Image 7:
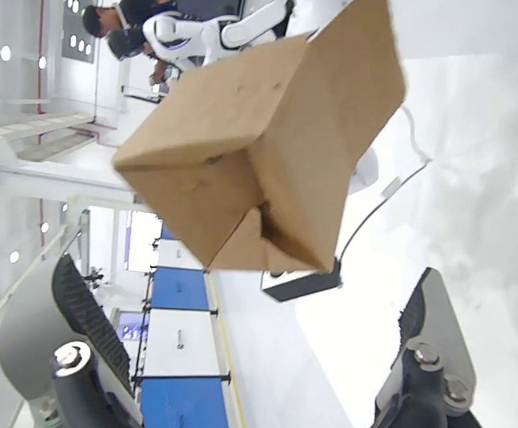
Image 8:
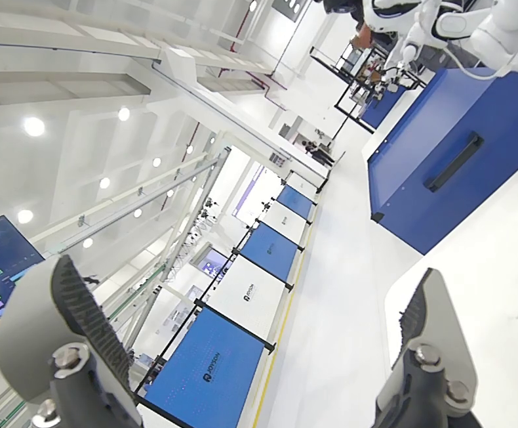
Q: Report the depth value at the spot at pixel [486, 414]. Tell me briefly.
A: That's 33 centimetres.
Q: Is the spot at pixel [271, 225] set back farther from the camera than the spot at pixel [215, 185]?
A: no
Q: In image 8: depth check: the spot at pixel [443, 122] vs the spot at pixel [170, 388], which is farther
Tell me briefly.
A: Farther: the spot at pixel [170, 388]
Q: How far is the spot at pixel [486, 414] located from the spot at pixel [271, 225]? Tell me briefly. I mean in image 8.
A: About 568 centimetres.
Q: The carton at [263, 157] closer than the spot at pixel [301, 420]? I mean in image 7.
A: yes
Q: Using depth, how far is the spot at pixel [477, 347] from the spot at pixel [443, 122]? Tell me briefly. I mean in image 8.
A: It's about 63 centimetres.
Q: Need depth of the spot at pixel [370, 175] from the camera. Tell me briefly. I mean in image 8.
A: Maybe 118 centimetres.
